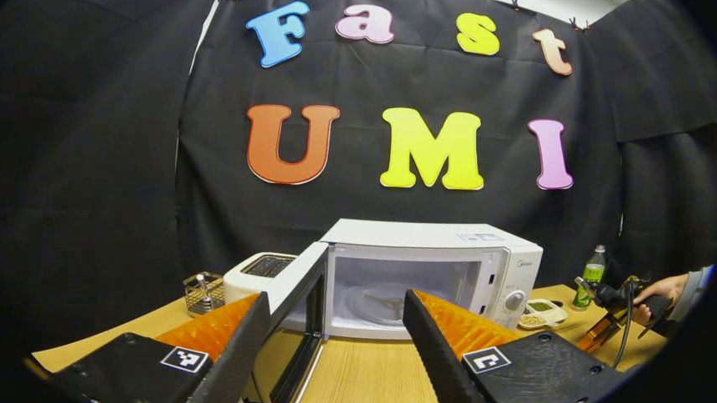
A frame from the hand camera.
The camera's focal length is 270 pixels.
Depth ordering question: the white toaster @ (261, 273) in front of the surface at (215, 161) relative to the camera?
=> yes
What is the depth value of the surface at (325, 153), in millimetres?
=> ~808 mm
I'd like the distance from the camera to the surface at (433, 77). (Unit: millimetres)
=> ~799 mm
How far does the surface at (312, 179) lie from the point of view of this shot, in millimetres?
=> ~807 mm
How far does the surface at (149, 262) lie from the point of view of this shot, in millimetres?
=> ~658 mm
